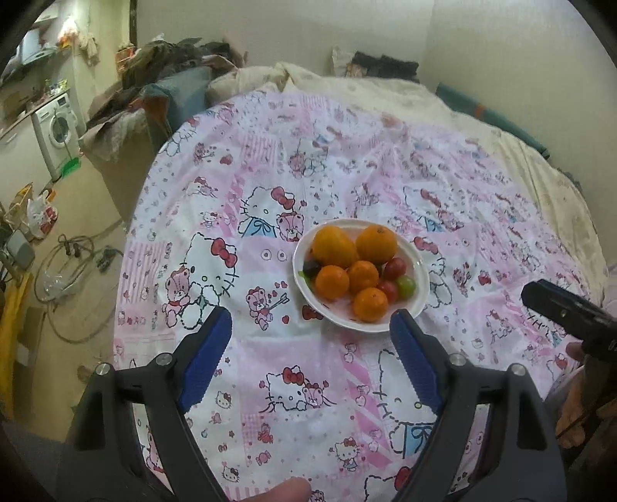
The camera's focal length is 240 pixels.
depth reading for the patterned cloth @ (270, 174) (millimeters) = 464
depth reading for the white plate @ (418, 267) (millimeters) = 335
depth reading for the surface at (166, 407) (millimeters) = 47
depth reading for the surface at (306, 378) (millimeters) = 233
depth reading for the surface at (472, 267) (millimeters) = 362
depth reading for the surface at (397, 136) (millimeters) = 594
